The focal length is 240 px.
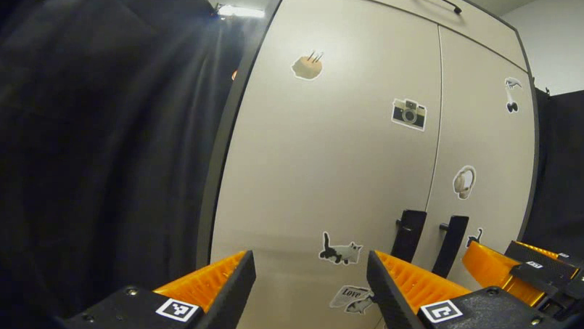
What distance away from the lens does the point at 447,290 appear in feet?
0.262

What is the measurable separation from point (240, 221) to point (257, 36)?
0.834ft

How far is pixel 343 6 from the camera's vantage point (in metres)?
0.263

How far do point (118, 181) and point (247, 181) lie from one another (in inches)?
19.39

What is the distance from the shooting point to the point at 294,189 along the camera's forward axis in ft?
0.814

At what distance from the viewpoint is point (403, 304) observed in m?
0.079

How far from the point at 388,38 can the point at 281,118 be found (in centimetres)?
20.3

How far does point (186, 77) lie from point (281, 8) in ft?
1.519

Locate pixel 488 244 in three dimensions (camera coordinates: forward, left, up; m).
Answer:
(0.242, -0.297, -0.150)

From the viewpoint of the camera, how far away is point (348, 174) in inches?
9.83

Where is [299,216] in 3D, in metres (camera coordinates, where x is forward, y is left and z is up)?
(0.247, -0.007, -0.065)

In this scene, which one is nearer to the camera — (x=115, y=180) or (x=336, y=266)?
(x=336, y=266)

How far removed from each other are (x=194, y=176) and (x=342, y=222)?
54.2 centimetres

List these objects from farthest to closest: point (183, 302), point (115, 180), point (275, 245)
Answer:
point (115, 180)
point (275, 245)
point (183, 302)

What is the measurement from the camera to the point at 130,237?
526 millimetres

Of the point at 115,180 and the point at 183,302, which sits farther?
the point at 115,180

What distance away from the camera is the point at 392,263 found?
12.4cm

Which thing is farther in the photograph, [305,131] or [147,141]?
[147,141]

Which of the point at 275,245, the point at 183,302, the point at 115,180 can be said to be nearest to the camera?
the point at 183,302

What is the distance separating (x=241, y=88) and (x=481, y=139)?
1.104 ft

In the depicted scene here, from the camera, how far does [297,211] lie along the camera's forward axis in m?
0.247

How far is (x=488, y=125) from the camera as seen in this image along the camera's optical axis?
0.251 metres

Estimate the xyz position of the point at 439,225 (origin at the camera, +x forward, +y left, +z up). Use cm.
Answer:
(24.7, -18.8, -9.4)
